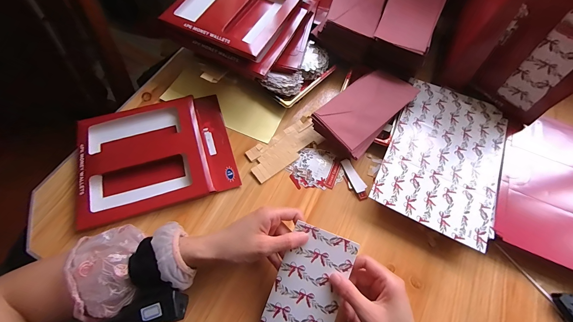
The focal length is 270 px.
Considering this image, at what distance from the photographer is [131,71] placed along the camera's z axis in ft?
3.476

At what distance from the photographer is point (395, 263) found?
39.4 centimetres

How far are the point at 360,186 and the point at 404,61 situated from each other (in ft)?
0.822

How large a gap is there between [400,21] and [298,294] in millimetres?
493

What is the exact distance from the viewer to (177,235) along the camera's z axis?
1.110ft

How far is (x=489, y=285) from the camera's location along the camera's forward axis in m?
0.386

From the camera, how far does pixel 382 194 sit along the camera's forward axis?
16.13 inches

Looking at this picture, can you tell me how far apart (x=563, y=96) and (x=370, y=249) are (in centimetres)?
40.3

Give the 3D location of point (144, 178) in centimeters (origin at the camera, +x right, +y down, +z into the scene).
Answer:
(-22.3, 2.7, 42.5)

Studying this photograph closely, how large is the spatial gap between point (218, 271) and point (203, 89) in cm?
32.7

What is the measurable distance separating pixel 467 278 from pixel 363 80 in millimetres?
358

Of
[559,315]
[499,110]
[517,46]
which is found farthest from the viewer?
[499,110]

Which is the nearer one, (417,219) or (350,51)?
(417,219)

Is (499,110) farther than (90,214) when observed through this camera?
Yes

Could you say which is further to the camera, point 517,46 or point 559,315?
point 517,46

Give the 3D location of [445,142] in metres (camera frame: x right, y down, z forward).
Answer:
(0.268, -0.031, 0.455)

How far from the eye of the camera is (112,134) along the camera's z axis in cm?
45.4

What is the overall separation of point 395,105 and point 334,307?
1.099ft

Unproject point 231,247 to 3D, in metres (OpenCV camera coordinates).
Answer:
(-0.066, 0.105, 0.326)

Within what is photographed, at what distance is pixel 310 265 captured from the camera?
344 mm

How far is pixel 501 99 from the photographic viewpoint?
0.488 m

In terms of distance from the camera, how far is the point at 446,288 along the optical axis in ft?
1.255

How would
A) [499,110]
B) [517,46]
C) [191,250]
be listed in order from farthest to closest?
[499,110] > [517,46] > [191,250]
